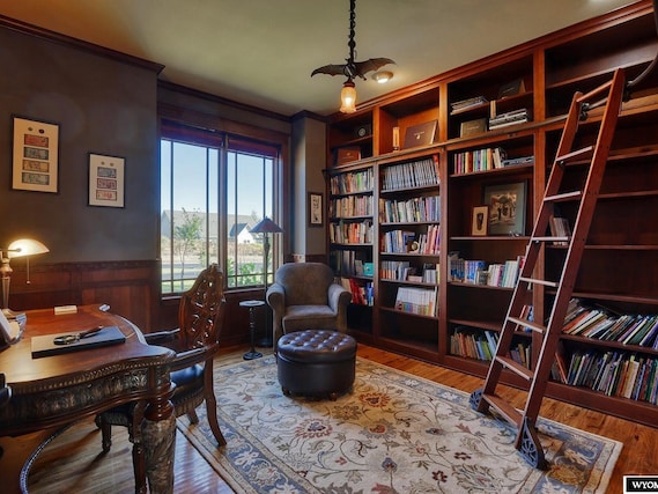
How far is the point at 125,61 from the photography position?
9.93 ft

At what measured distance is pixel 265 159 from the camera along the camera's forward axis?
4.38m

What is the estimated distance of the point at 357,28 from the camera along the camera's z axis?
260 centimetres

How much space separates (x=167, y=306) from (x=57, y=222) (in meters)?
1.20

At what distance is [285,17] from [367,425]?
2.76m

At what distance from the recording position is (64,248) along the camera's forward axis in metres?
2.78

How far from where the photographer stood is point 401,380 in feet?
9.87

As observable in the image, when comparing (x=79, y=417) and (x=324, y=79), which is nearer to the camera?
(x=79, y=417)

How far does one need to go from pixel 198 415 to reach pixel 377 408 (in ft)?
3.97

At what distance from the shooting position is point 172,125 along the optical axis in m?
3.59

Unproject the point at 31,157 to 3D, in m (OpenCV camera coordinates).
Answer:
(-2.16, -0.65, 2.65)

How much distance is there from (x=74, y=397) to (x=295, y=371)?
154 centimetres

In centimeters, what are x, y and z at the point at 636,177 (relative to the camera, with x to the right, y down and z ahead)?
(223, -50, 261)

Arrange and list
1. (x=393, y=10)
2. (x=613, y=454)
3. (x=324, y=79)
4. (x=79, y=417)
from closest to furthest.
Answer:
(x=79, y=417)
(x=613, y=454)
(x=393, y=10)
(x=324, y=79)

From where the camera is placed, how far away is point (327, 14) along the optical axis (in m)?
2.44

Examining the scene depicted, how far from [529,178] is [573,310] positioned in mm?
1150

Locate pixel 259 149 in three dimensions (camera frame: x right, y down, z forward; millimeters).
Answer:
(-809, -1136, 4249)

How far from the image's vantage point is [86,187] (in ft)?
9.41

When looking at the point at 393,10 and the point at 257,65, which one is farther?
the point at 257,65

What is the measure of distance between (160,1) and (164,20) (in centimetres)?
20

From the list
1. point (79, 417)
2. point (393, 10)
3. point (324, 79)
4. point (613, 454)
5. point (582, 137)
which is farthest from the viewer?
point (324, 79)

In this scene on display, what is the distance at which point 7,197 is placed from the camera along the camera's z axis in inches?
101

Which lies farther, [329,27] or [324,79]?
[324,79]
